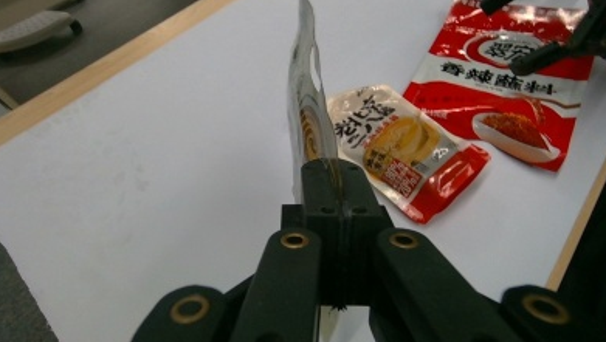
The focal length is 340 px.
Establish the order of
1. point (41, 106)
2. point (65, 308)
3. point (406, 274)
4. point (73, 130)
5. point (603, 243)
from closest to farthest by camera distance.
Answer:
point (406, 274)
point (65, 308)
point (603, 243)
point (73, 130)
point (41, 106)

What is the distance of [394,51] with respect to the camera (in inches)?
16.07

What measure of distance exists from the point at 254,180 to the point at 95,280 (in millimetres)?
157

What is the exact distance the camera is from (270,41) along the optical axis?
443 mm

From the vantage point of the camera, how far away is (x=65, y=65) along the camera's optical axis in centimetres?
148.1

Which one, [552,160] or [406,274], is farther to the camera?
[552,160]

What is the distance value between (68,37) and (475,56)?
189.7 cm

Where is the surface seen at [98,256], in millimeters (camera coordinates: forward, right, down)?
(286, -177, 74)

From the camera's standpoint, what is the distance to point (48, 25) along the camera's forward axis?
1.500 m

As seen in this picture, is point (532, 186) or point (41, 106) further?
point (41, 106)

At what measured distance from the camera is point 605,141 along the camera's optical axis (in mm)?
310

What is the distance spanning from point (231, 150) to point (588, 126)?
0.343 metres

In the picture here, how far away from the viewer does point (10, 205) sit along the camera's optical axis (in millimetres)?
324

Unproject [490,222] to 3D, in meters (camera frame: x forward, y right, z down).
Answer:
(0.275, 0.152, 0.041)

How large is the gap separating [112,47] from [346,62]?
153.8cm

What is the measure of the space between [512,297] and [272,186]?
0.262 metres

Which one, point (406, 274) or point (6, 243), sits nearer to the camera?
point (406, 274)

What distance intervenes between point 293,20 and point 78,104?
11.75 inches

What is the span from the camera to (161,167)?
336 mm

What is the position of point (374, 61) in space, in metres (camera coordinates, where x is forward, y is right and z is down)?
(0.402, 0.085, -0.132)

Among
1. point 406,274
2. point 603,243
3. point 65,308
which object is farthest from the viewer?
point 603,243

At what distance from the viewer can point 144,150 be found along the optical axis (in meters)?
0.351

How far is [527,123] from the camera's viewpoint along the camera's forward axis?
29.9 cm
